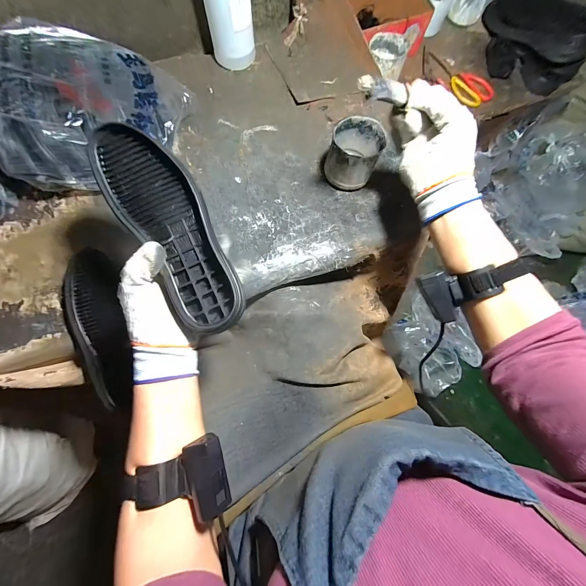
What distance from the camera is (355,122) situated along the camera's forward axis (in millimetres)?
473

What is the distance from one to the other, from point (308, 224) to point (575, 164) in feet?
3.479

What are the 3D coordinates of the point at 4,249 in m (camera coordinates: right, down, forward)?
(-0.501, -0.076, 0.459)

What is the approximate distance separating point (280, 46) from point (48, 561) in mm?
1556

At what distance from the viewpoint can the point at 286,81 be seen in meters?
0.593

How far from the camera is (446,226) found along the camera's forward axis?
0.341m

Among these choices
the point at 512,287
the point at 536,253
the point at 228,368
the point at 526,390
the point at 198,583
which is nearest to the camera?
the point at 198,583

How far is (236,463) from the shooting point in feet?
1.392

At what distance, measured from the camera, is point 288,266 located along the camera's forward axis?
0.473 metres

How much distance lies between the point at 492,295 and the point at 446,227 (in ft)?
0.327

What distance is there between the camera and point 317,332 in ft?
1.567

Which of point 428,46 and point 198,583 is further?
point 428,46

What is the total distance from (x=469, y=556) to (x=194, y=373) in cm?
29.2

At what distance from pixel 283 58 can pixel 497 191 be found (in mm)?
1060

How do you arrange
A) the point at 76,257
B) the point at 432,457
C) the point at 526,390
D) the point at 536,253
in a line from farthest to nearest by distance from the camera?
1. the point at 536,253
2. the point at 76,257
3. the point at 526,390
4. the point at 432,457

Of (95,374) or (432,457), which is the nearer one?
(432,457)

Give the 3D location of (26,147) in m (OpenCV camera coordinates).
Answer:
(-0.412, -0.225, 0.409)

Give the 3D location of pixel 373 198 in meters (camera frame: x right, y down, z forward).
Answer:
(0.158, -0.185, 0.518)

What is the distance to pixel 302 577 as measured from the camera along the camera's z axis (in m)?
0.195

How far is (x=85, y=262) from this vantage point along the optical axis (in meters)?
0.422

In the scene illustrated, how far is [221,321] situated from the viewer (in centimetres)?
30.3

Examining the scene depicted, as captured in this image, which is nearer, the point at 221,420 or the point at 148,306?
the point at 148,306

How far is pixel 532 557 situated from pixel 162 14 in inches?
36.04
